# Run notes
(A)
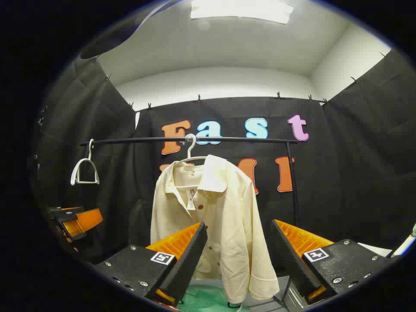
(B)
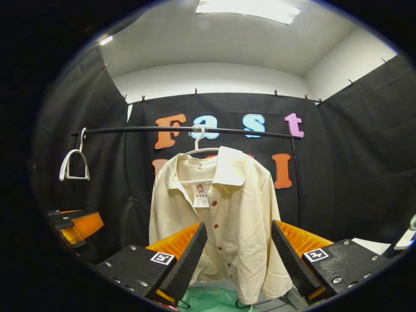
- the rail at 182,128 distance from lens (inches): 19
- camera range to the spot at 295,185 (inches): 39
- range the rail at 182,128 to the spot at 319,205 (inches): 55
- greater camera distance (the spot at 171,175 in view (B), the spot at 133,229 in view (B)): spot at 133,229 in view (B)
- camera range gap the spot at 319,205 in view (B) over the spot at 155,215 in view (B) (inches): 18
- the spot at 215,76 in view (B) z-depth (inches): 72
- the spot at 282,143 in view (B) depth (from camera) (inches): 43
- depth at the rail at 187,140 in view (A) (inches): 21
